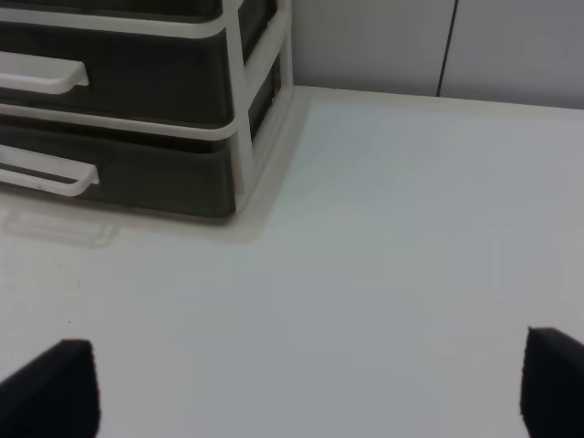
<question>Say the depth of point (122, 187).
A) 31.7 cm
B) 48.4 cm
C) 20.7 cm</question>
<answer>B</answer>
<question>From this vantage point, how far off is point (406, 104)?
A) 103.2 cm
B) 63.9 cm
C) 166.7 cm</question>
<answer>B</answer>
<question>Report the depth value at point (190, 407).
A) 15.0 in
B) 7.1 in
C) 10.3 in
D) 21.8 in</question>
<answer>A</answer>
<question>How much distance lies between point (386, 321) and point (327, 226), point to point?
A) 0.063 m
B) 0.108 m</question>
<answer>B</answer>
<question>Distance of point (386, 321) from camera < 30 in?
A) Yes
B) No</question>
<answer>A</answer>
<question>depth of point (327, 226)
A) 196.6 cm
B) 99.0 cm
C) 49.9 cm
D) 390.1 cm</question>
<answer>C</answer>
